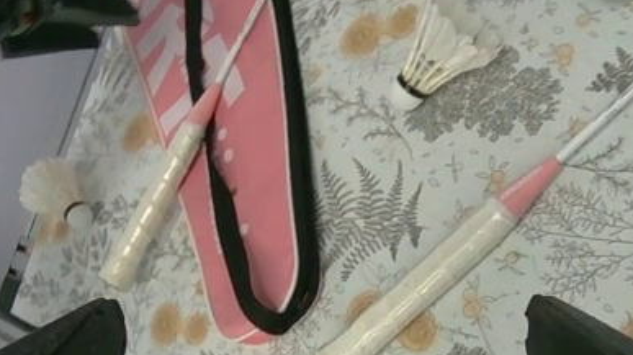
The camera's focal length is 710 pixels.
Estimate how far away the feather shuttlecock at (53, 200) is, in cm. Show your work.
Real size ~ 8.8 cm
Edges: (39, 160), (66, 236)
Apparent size = sqrt((66 - 39)**2 + (236 - 160)**2) = 81 px
Distance from the camera = focal length * real size / apparent size = 710 * 8.8 / 81 = 77.1 cm
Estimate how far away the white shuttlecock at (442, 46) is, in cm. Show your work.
Real size ~ 8.6 cm
Edges: (390, 99), (475, 15)
Apparent size = sqrt((475 - 390)**2 + (99 - 15)**2) = 120 px
Distance from the camera = focal length * real size / apparent size = 710 * 8.6 / 120 = 50.9 cm
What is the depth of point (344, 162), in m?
0.565
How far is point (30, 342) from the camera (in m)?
0.113
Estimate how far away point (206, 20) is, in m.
0.698
